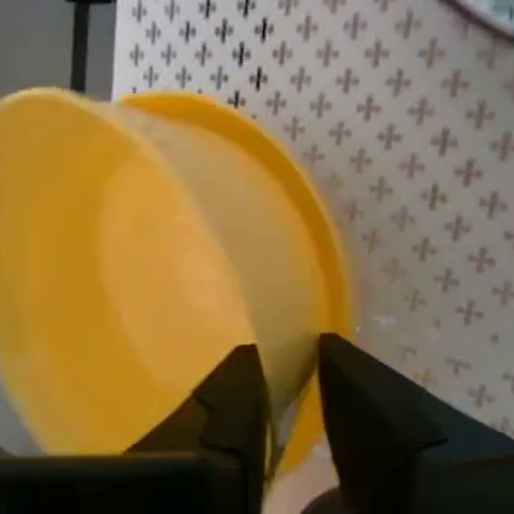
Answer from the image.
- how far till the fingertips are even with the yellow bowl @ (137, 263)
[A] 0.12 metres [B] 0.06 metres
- [B] 0.06 metres
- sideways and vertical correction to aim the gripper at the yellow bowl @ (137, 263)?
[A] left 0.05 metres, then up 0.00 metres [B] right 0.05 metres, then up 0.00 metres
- [A] left 0.05 metres, then up 0.00 metres
